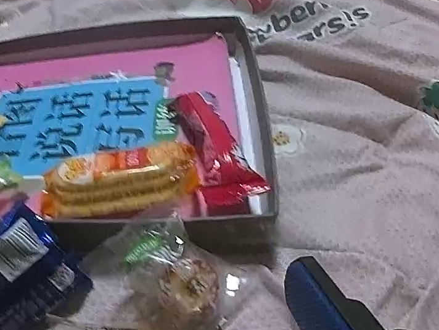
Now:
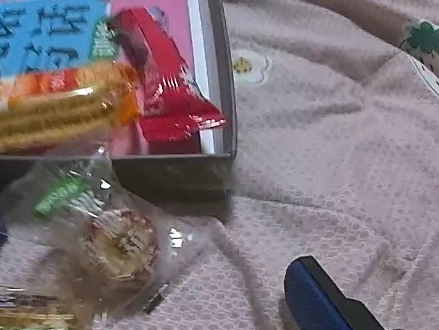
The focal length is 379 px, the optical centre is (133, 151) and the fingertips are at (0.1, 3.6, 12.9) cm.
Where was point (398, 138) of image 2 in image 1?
[414, 189]
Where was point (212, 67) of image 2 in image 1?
[257, 142]
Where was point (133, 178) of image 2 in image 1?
[198, 235]
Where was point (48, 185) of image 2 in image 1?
[132, 242]
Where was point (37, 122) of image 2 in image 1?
[118, 192]
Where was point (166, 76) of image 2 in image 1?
[220, 153]
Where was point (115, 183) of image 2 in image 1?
[186, 239]
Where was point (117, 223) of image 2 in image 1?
[189, 269]
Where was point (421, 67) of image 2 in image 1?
[435, 123]
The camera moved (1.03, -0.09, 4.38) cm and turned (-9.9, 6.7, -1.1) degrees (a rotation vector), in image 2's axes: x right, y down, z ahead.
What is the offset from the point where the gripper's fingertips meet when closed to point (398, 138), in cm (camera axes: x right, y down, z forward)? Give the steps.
Same point in image 1: (414, 189)
Lens distortion: too large to triangulate
Depth by eye ≈ 16.9 cm
Right of the camera ≈ 14.4 cm
Down from the camera ≈ -0.7 cm
From the fingertips = (right, down, depth) − fingertips = (14.4, -0.7, 16.9) − (0.1, 3.6, 12.9) = (14.3, -4.3, 4.0) cm
Between the fingers? no
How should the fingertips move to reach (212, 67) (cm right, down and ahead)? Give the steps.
Same point in image 1: (257, 142)
Lens distortion: too large to triangulate
Depth by eye ≈ 20.4 cm
Right of the camera ≈ 4.4 cm
Down from the camera ≈ -4.7 cm
From the fingertips = (right, down, depth) − fingertips = (4.4, -4.7, 20.4) − (0.1, 3.6, 12.9) = (4.3, -8.3, 7.5) cm
Between the fingers? no
